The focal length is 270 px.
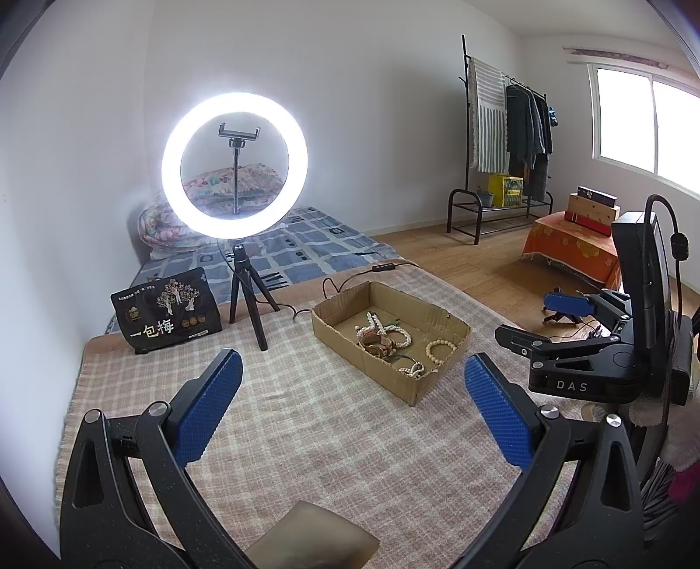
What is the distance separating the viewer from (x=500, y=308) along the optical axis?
3.693 feet

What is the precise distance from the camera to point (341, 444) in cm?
30.9

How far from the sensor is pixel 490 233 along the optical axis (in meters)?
2.090

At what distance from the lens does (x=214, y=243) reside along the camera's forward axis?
3.654 feet

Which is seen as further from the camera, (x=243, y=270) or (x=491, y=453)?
(x=243, y=270)

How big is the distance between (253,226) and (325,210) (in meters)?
1.409

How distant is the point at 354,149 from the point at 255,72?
87.0cm

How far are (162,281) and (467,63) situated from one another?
2263mm

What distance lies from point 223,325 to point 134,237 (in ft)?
2.746

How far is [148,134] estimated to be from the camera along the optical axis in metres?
1.082

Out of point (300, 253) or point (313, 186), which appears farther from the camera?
point (313, 186)

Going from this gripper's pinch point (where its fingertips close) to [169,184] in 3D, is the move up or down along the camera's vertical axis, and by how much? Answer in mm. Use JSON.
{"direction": "up", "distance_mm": 185}

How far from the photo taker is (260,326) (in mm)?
503

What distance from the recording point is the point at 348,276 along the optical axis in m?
0.746

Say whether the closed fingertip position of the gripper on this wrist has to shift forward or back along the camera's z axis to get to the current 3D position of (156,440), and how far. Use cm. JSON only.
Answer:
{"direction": "back", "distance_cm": 8.2}

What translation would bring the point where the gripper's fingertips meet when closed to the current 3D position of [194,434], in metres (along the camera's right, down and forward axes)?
(-0.050, 0.016, -0.066)

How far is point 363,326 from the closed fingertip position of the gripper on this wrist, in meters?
0.413

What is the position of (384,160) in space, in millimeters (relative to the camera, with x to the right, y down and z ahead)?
(245, -855, 1860)

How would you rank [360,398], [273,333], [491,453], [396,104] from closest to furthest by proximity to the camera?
[491,453] < [360,398] < [273,333] < [396,104]

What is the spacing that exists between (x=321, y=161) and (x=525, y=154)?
5.522 feet

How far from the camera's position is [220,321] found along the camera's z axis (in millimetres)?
537

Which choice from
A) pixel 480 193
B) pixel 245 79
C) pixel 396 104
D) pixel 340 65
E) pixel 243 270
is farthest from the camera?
pixel 480 193

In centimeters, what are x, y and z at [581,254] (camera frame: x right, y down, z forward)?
(137.9, -13.4, 117.2)

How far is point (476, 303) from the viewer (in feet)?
1.874

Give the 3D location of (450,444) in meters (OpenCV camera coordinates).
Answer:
(0.133, 0.225, 0.294)

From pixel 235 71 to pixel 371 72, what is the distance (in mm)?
938

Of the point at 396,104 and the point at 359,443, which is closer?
the point at 359,443
